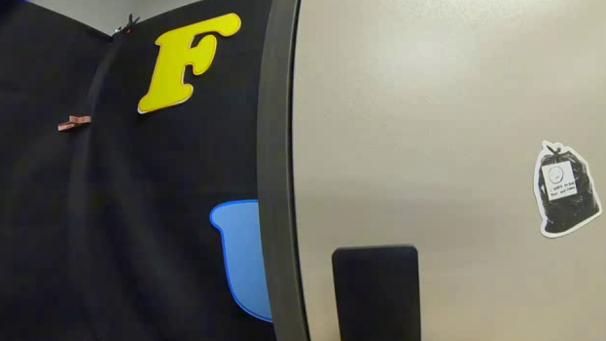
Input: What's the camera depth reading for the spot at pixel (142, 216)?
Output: ~0.706m
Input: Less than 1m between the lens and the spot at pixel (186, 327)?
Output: yes
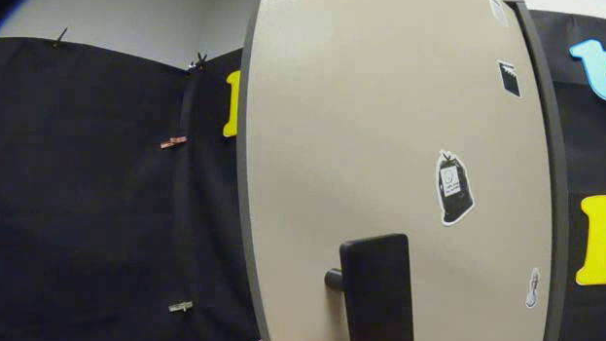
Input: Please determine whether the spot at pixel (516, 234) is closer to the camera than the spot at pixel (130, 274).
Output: yes
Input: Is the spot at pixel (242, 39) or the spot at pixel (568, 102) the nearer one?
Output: the spot at pixel (568, 102)
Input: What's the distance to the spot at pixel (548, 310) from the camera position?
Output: ~0.257m
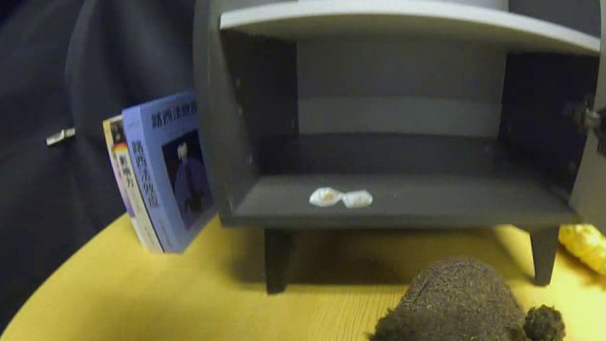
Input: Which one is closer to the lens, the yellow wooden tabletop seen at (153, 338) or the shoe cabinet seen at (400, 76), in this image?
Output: the yellow wooden tabletop
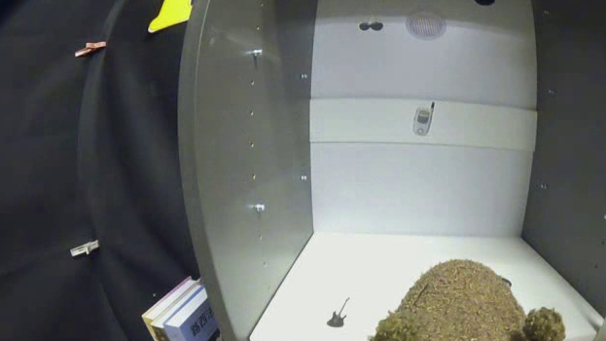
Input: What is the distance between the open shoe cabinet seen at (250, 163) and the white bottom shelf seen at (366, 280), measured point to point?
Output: ~0.184m
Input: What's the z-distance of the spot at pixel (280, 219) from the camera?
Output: ~0.344m
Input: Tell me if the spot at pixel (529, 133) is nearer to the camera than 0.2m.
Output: no
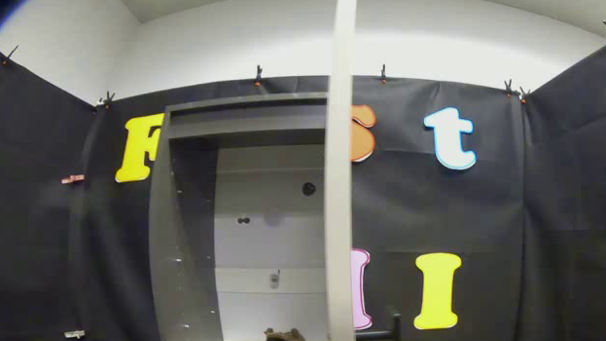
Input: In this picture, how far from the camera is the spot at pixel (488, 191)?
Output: ~0.955m
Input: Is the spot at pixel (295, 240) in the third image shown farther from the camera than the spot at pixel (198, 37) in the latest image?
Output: no
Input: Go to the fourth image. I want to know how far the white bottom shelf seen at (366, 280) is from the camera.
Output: ~0.315m
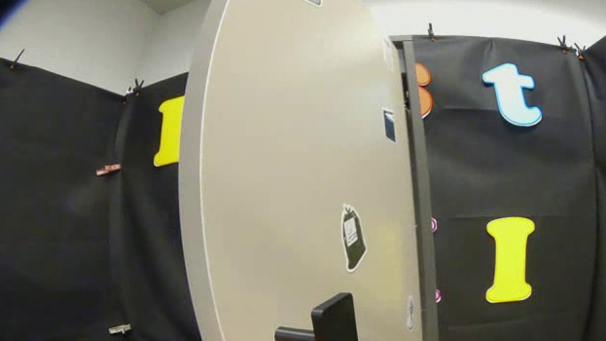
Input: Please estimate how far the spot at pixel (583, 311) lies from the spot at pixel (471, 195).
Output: ~0.606m
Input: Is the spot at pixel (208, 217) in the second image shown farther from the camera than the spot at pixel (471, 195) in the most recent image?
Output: yes
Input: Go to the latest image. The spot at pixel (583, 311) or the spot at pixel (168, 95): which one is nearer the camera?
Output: the spot at pixel (583, 311)
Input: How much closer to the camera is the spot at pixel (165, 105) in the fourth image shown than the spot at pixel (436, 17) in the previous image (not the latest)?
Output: 0.531m
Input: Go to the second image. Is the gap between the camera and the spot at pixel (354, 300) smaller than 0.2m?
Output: yes
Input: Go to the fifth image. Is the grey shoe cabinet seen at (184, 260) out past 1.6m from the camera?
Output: no
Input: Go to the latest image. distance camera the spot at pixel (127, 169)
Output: ~1.150m
